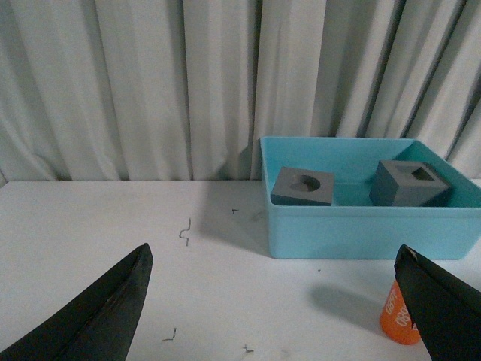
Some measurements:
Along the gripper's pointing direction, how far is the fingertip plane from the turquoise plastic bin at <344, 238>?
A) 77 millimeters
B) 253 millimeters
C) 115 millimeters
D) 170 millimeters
B
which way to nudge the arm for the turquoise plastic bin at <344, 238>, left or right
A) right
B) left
A
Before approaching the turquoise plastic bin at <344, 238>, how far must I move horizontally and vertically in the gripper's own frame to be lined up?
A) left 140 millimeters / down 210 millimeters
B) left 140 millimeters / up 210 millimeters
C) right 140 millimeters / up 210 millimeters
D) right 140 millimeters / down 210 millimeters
D
